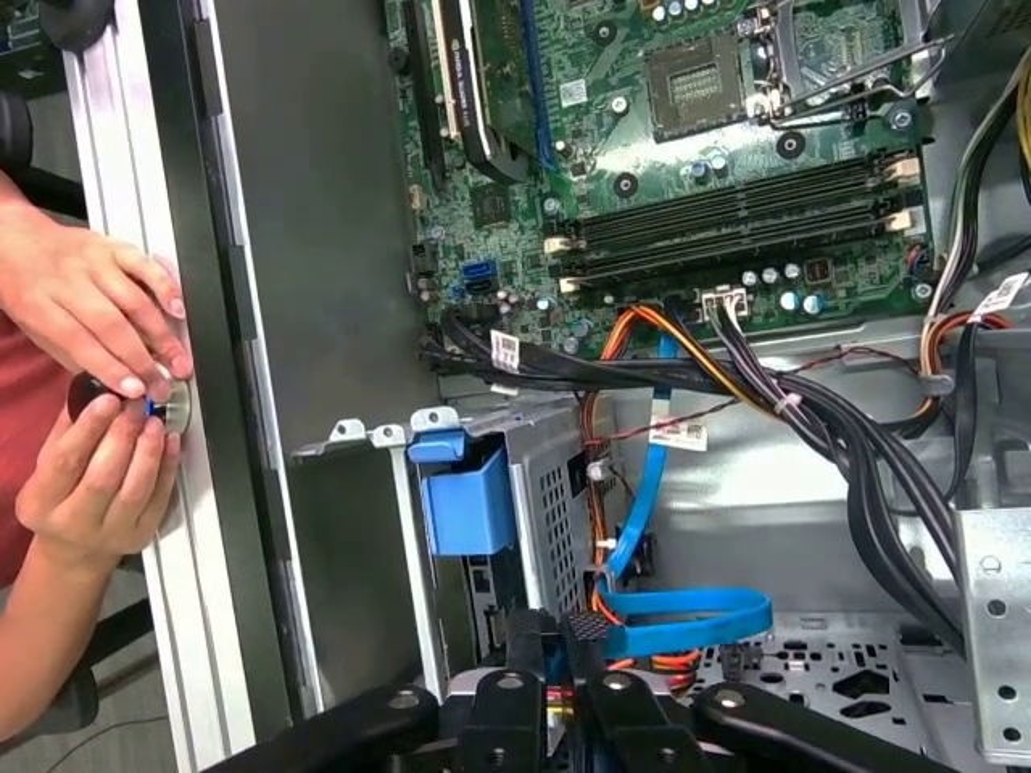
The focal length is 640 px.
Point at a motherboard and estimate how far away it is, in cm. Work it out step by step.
Position in the image: (682, 157)
Endpoints: (408, 177), (922, 177)
Apparent span = 922 - 408 = 514 px
Actual span ~ 25.1 cm
Depth = focal length * actual span / apparent span = 640 * 25.1 / 514 = 31.3 cm
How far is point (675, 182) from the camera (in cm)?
30.7
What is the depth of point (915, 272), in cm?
26.2
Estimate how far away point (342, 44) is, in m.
0.31
